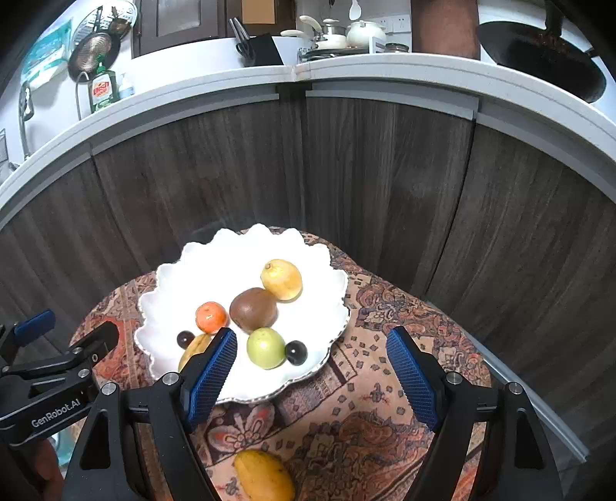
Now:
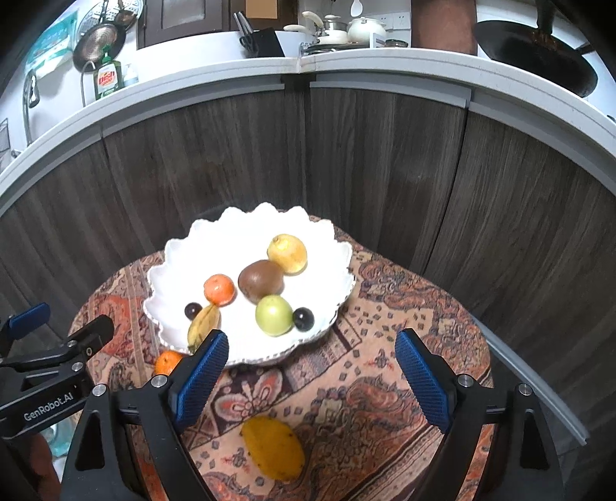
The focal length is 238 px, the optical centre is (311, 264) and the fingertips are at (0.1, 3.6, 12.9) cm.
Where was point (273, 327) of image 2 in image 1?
[264, 361]
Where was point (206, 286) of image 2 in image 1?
[198, 315]
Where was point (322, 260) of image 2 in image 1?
[318, 287]
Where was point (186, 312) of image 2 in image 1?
[178, 341]
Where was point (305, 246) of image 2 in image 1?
[299, 272]
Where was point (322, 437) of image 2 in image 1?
[314, 471]
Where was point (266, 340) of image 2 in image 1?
[258, 372]
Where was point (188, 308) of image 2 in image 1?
[180, 336]
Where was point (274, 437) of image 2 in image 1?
[264, 472]
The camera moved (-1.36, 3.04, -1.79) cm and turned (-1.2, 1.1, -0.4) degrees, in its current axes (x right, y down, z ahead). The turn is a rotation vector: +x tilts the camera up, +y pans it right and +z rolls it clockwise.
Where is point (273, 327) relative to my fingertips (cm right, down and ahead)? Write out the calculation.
Match in image 1: (264, 361)
Lens distortion: too large to triangulate
Depth ≈ 26.5 cm
Right of the camera ≈ -4.4 cm
Down from the camera ≈ 7.2 cm
Offset = (right, down, depth) − fingertips = (-4.4, 7.2, 26.5) − (0.1, 3.6, 12.9) = (-4.5, 3.6, 13.6) cm
Between the fingers? no
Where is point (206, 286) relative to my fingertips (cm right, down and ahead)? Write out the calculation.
Match in image 1: (198, 315)
Lens distortion: too large to triangulate
Depth ≈ 30.4 cm
Right of the camera ≈ -14.4 cm
Down from the camera ≈ 3.0 cm
Offset = (right, down, depth) − fingertips = (-14.4, 3.0, 30.4) − (0.1, 3.6, 12.9) = (-14.5, -0.6, 17.5) cm
Between the fingers? no
